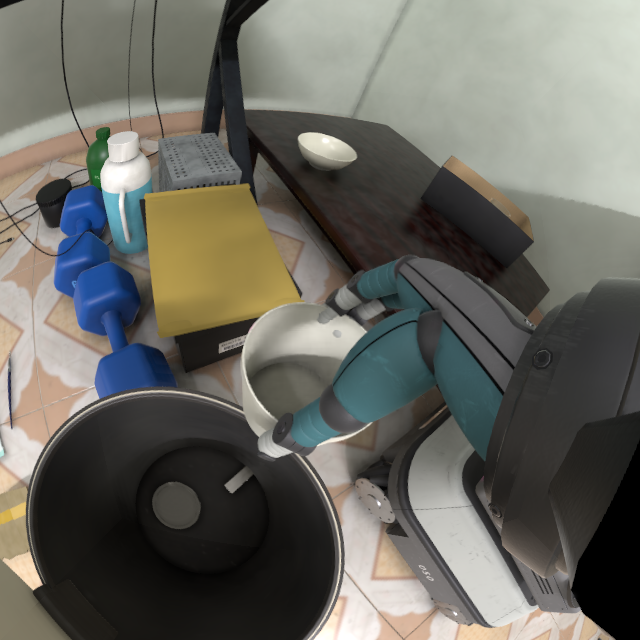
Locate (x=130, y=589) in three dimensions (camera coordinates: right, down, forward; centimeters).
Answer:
(-20.5, 29.1, 17.1)

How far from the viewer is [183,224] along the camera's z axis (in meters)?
0.480

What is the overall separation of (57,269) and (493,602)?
3.328ft

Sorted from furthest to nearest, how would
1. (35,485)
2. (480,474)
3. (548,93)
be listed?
(548,93), (480,474), (35,485)

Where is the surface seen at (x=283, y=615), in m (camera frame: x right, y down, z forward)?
(-0.033, 0.266, 0.166)

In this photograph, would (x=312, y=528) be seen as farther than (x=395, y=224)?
No

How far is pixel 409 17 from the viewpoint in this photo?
830mm

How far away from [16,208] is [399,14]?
6.079ft

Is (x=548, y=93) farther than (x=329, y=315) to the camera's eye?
Yes

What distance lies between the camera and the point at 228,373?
1.863ft

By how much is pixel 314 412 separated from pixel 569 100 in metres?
1.274

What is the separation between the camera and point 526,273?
73.8 cm

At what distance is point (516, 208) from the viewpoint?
721 mm

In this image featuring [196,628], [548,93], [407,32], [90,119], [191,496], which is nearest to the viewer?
[196,628]

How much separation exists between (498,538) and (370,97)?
180.1 cm

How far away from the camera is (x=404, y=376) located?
7.6cm

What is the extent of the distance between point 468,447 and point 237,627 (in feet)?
1.253

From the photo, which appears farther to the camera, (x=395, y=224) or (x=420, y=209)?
(x=420, y=209)

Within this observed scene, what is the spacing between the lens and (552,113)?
62.8 centimetres

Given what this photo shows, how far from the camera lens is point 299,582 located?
0.201 meters

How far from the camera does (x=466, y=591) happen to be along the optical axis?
0.287 m

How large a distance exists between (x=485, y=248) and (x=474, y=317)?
30.69 inches

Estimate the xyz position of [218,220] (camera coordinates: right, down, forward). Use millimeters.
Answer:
(-192, -189, 512)
